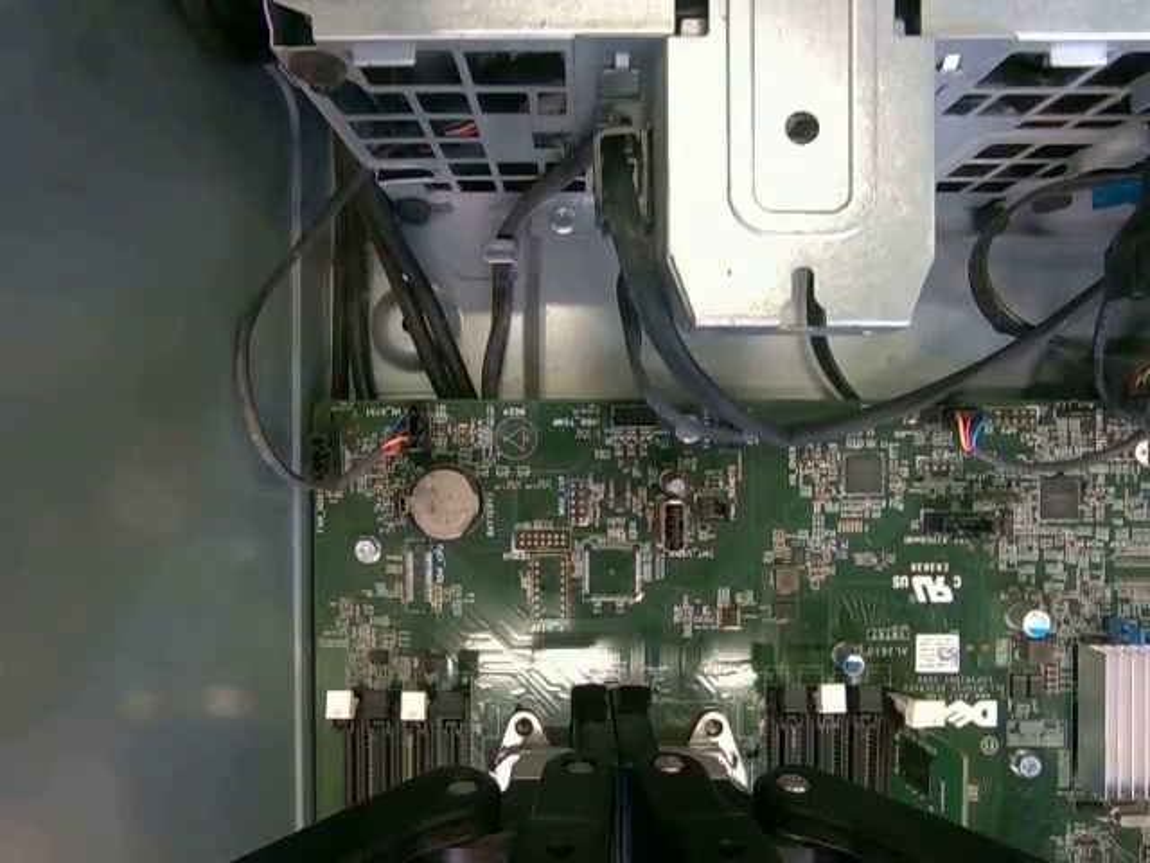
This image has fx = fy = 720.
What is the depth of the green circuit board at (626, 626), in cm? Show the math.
Actual size ≈ 23.8 cm
Opposite edges: (314, 620), (1137, 638)
Apparent size = √((1137 - 314)² + (638 - 620)²) = 823 px
Distance from the camera = focal length × actual size / apparent size = 720 × 23.8 / 823 = 20.8 cm
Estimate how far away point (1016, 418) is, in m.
0.21
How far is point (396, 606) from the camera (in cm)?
21.1
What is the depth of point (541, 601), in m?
0.21
